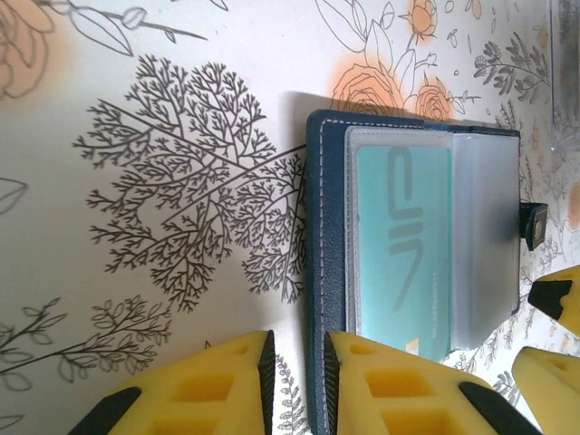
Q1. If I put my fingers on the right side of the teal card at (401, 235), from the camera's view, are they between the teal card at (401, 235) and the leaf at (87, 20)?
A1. No.

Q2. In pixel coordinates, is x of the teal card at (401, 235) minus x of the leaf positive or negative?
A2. Positive.

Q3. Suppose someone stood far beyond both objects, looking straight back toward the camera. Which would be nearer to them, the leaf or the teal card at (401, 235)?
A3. The teal card.

